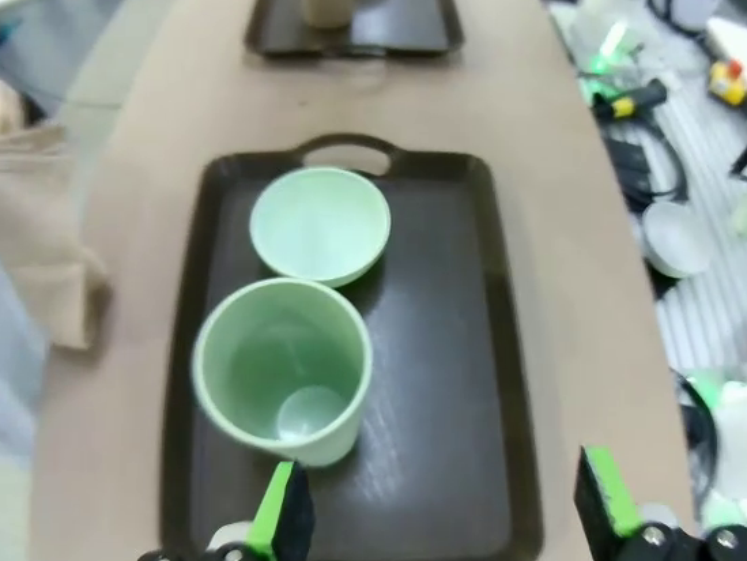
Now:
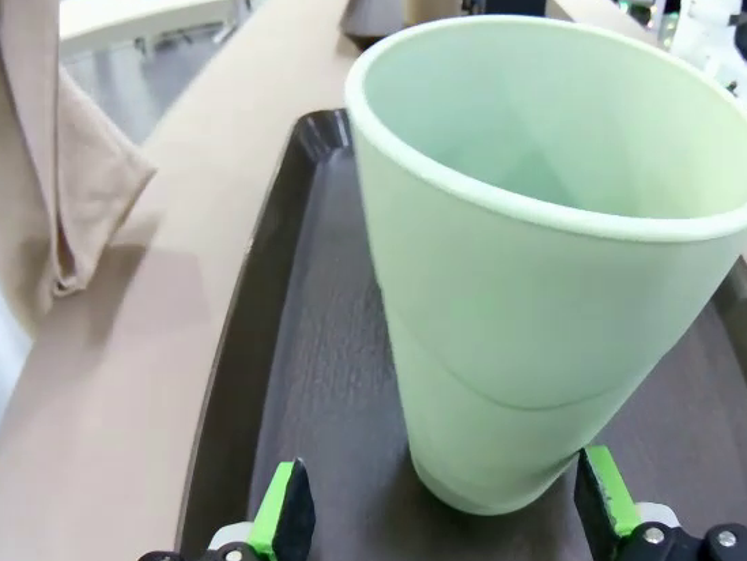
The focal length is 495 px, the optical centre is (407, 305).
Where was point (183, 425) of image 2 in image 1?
[151, 407]
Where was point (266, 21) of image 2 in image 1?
[187, 10]
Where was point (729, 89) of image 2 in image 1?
[633, 53]
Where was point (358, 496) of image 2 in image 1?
[247, 446]
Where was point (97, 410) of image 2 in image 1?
[98, 400]
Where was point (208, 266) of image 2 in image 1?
[153, 293]
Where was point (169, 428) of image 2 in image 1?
[143, 409]
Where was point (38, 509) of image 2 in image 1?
[73, 466]
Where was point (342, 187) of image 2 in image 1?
[238, 225]
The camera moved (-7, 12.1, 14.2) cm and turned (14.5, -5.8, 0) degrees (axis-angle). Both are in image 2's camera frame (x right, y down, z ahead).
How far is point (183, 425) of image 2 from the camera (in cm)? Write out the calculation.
In image 1: (151, 407)
Lens distortion: too large to triangulate
Estimated depth ≈ 21.8 cm
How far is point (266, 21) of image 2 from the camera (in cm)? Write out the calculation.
In image 1: (187, 10)
Lens distortion: too large to triangulate
Estimated depth ≈ 60.7 cm
